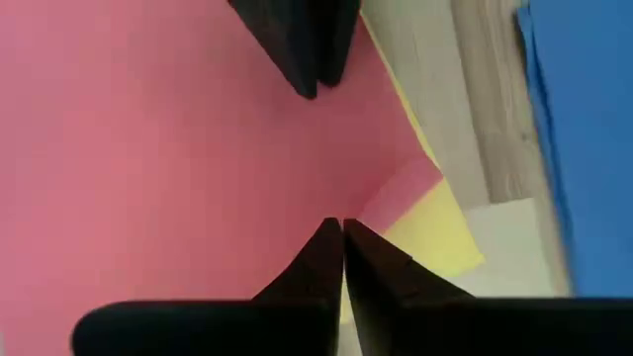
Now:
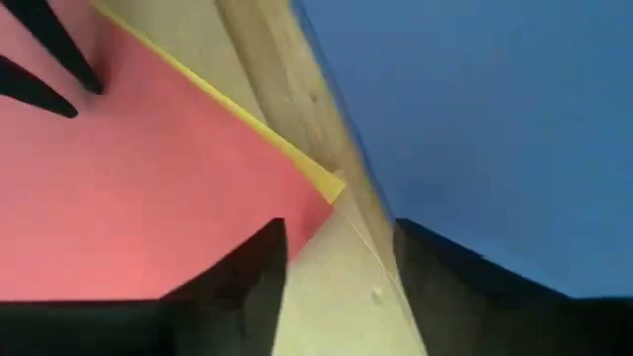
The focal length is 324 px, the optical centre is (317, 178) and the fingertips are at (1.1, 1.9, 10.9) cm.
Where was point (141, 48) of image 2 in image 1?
[377, 59]
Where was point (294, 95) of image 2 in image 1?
[507, 130]
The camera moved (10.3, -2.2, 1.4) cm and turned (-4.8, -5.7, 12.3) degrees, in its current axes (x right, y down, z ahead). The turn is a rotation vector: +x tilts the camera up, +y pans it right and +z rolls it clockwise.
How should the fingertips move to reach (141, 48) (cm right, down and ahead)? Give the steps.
Match in image 1: (377, 59)
Lens distortion: small
With the camera's turn undone = (377, 59) rotated by (4.8, 5.7, -12.3) degrees = (382, 10)
Parallax in x = 382 - 141 = 241 px
Pixels from centre = 382 - 317 = 65 px
Depth = (focal length * move right - pixels from centre * move ahead) / parallax = (324 * 10.3 - 65 * 1.4) / 241 = (3337.2 - 91) / 241 = 3246.2 / 241 = 13.5 cm
Right of the camera = (x - centre x) * depth / focal length = (141 - 317) * 13.5 / 324 = -7.3 cm
Down from the camera = (y - centre y) * depth / focal length = (48 - 178) * 13.5 / 324 = -5.4 cm
From the fingertips = (right, down, depth) - fingertips = (-7.3, -5.4, 13.5) - (1.1, 1.9, 10.9) = (-8.4, -7.3, 2.6) cm
Between the fingers? no
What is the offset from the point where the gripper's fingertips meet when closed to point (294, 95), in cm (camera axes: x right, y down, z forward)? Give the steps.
Match in image 1: (507, 130)
Lens distortion: small
With the camera's turn undone = (507, 130) rotated by (4.8, 5.7, -12.3) degrees = (538, 51)
Parallax in x = 538 - 294 = 244 px
Pixels from centre = 538 - 317 = 221 px
Depth = (focal length * move right - pixels from centre * move ahead) / parallax = (324 * 10.3 - 221 * 1.4) / 244 = (3337.2 - 309.4) / 244 = 3027.8 / 244 = 12.4 cm
Right of the camera = (x - centre x) * depth / focal length = (294 - 317) * 12.4 / 324 = -0.9 cm
Down from the camera = (y - centre y) * depth / focal length = (95 - 178) * 12.4 / 324 = -3.2 cm
From the fingertips = (right, down, depth) - fingertips = (-0.9, -3.2, 12.4) - (1.1, 1.9, 10.9) = (-2.0, -5.1, 1.5) cm
Between the fingers? no
